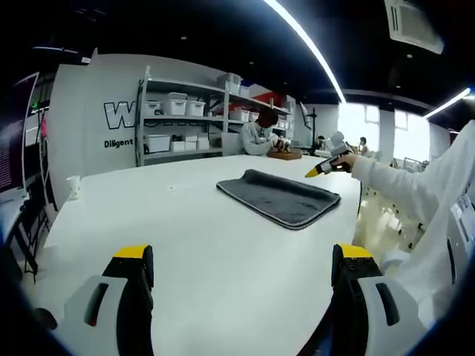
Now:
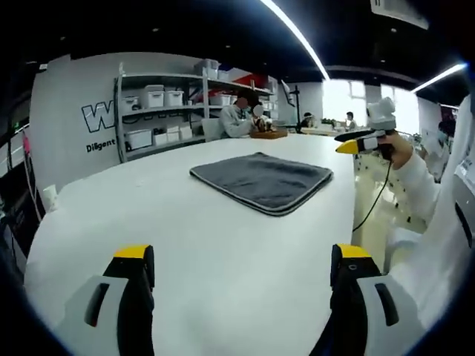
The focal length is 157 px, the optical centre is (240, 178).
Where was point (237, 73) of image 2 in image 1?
[257, 90]
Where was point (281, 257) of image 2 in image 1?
[298, 259]
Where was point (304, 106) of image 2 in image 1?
[319, 128]
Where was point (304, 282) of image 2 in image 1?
[314, 277]
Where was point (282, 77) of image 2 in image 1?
[300, 98]
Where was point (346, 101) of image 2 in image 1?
[360, 125]
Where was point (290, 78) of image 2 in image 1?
[308, 99]
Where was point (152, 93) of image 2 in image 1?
[175, 100]
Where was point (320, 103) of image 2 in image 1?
[335, 126]
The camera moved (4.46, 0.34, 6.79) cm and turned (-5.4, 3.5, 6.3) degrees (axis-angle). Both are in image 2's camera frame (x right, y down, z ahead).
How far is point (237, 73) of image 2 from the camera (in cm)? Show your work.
Same point in image 1: (257, 90)
Lens distortion: too large to triangulate
Depth by eye ~ 387.4 cm
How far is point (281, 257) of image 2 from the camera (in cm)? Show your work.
Same point in image 1: (298, 259)
Lens distortion: too large to triangulate
Depth by eye ~ 18.2 cm
